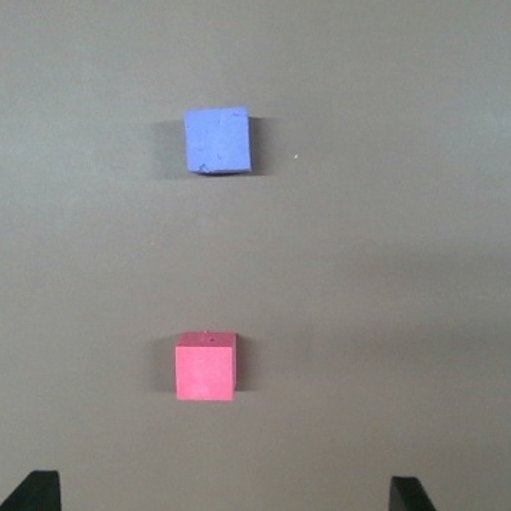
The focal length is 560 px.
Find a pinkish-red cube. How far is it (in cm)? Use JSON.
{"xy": [206, 354], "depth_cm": 58.3}
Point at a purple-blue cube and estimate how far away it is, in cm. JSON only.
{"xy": [216, 131], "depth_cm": 54.3}
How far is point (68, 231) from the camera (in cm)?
62.0
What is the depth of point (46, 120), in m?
0.60
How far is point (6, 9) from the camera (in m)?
0.58
